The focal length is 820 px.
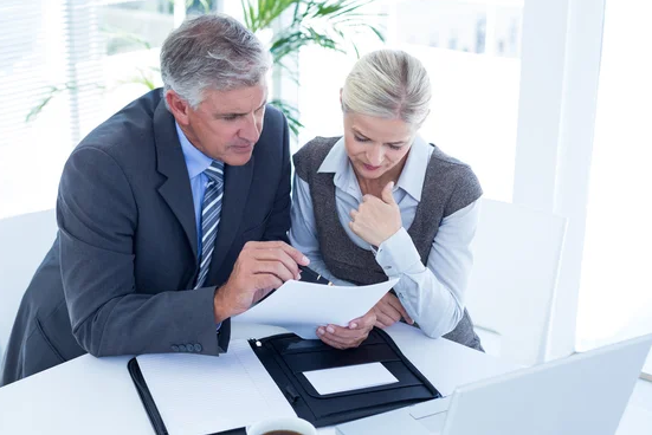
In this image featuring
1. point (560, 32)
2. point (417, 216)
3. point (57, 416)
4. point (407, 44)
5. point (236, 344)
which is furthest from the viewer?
point (407, 44)

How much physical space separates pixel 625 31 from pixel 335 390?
1.92 meters

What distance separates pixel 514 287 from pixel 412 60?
0.63m

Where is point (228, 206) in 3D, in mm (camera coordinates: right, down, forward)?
(-216, -25, 1823)

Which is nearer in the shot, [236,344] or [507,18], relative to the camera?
[236,344]

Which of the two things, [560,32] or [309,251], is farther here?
[560,32]

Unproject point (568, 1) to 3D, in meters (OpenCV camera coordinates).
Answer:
(0.83, -0.74, 2.79)

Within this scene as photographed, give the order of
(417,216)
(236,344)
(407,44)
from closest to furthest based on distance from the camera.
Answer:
(236,344) → (417,216) → (407,44)

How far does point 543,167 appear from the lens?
2983 millimetres

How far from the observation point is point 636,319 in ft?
10.0

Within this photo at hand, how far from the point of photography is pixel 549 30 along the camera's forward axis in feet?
9.32

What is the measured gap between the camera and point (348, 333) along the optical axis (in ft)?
5.36

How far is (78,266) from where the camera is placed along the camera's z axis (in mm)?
1609

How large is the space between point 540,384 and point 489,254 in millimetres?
1085

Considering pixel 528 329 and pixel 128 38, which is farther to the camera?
pixel 128 38

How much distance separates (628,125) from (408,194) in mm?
1305

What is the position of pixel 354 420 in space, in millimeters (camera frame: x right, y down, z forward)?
(49, 348, 1407)

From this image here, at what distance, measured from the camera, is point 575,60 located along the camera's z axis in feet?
9.40

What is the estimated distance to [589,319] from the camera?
315 cm

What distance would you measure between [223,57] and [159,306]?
0.51m

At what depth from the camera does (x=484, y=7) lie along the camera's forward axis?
10.2 ft

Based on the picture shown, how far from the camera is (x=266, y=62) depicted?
5.64 ft

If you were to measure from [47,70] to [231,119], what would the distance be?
1388mm
